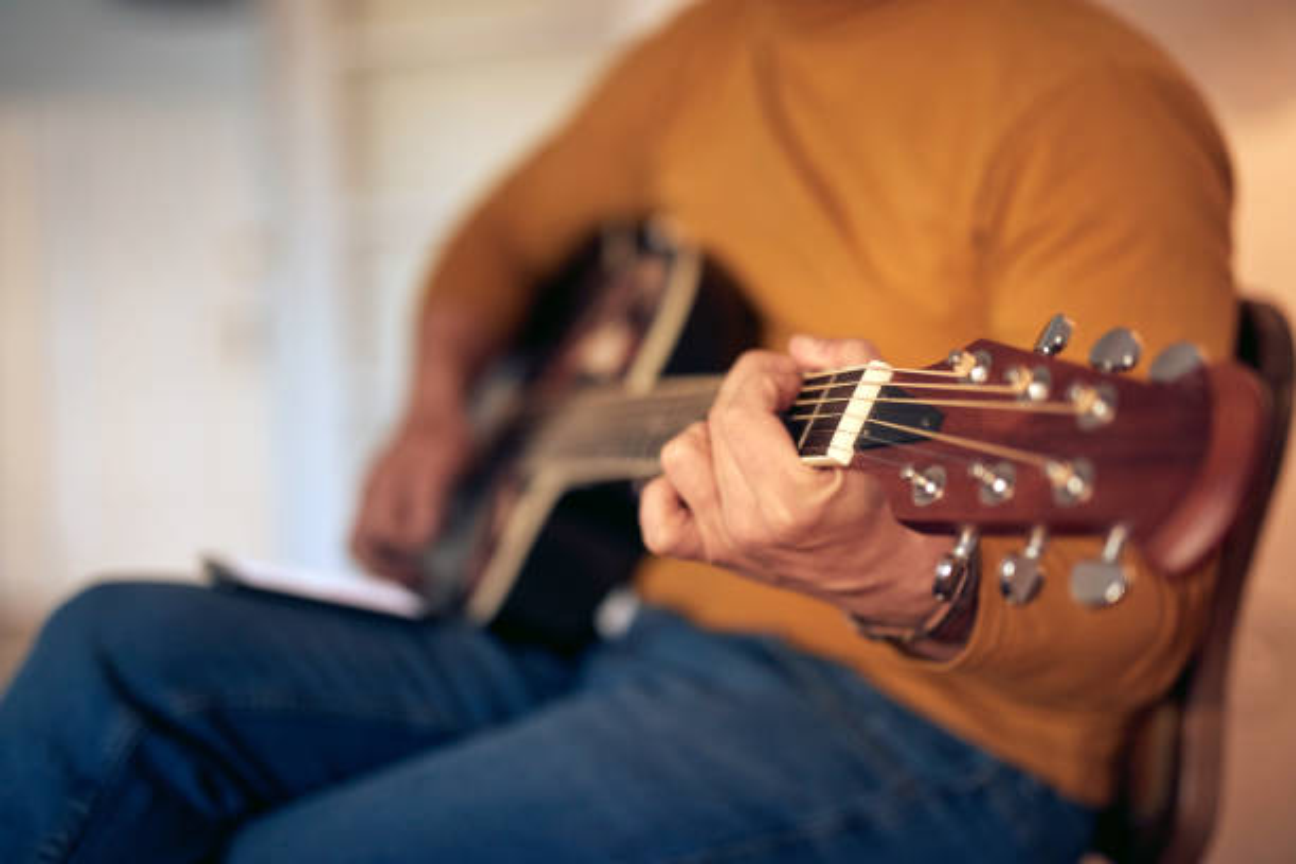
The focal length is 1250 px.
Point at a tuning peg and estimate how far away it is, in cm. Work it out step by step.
Pixel: (1102, 574)
Endpoints: (1087, 604), (1125, 528)
Size in the image = √((1125 − 1087)² + (604 − 528)²) = 85 px
True size ≈ 3.2 cm
Depth = focal length × true size ÷ size in the image = 1250 × 3.2 ÷ 85 = 47.1 cm
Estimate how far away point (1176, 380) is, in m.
0.49
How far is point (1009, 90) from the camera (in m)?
0.68
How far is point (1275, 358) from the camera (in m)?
0.67
